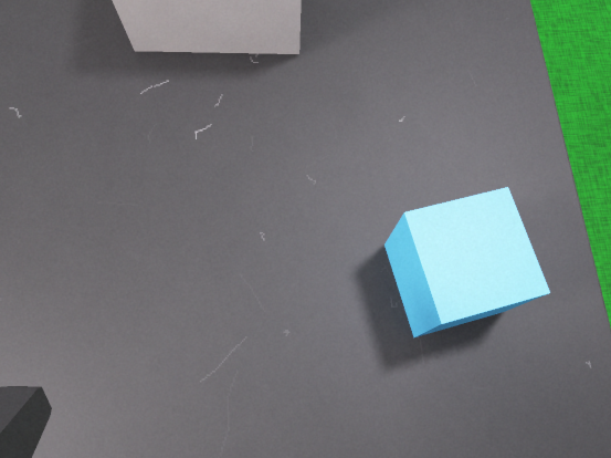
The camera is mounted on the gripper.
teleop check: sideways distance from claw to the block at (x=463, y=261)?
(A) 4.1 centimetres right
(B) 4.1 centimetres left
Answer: (A) 4.1 centimetres right
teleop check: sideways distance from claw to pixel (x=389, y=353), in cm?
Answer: 1.7 centimetres right
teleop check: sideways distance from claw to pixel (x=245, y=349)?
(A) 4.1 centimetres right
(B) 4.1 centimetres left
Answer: (B) 4.1 centimetres left
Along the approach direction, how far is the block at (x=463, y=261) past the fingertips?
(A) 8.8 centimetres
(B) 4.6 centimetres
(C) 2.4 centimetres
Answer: (A) 8.8 centimetres
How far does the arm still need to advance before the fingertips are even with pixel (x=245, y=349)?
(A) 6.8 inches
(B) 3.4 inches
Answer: (B) 3.4 inches
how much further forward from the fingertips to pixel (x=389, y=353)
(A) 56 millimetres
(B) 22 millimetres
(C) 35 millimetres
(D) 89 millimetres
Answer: (D) 89 millimetres
